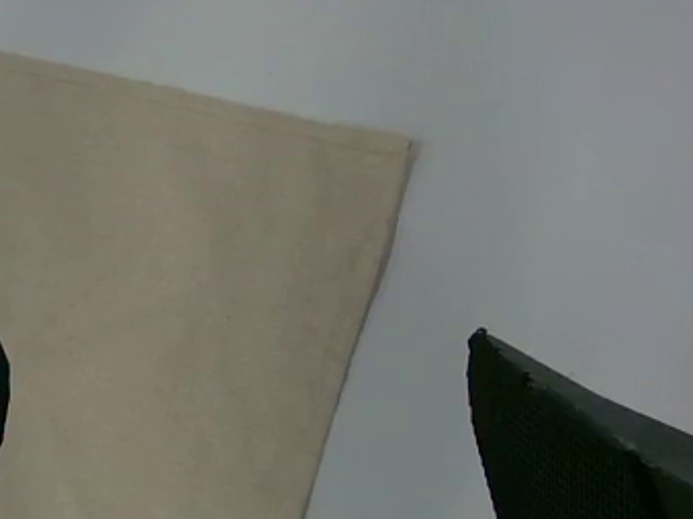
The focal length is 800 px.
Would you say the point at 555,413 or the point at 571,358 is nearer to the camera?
the point at 555,413

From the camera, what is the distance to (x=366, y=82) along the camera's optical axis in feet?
1.424

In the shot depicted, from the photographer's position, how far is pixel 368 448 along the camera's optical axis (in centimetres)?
37.4

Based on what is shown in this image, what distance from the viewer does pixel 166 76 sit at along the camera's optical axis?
43.9cm

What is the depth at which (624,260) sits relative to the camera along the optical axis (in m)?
0.399

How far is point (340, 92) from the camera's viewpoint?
1.419ft

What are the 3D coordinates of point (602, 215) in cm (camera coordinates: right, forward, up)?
(12.3, 40.7, 2.2)

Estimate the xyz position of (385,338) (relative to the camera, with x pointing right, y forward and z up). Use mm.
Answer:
(18, 390, -38)

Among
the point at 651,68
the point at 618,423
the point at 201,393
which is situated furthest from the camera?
the point at 651,68

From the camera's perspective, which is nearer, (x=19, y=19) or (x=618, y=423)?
(x=618, y=423)

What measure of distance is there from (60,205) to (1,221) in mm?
34

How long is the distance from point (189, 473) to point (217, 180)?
0.489 ft

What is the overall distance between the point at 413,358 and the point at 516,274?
6.4cm

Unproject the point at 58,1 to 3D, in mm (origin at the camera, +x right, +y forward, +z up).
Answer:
(-172, 459, 155)

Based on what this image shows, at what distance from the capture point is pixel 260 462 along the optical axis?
0.372 m

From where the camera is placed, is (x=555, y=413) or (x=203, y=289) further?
(x=203, y=289)

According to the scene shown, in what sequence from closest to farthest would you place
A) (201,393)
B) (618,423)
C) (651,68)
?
(618,423) → (201,393) → (651,68)

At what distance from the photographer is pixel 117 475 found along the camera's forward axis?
37.1 centimetres

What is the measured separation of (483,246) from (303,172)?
0.321 feet

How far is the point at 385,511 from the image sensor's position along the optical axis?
365 millimetres

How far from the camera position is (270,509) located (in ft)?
1.198

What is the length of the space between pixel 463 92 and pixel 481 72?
0.016 meters

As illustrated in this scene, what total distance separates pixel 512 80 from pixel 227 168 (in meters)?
0.156
